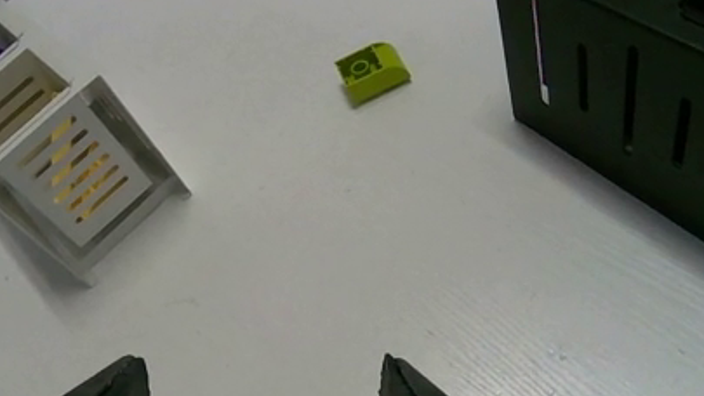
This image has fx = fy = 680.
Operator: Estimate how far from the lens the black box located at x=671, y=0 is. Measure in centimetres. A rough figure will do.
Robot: The depth is 30 cm.
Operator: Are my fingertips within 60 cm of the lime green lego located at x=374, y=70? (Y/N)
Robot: Y
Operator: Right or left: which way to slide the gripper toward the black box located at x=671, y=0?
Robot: I'd say right.
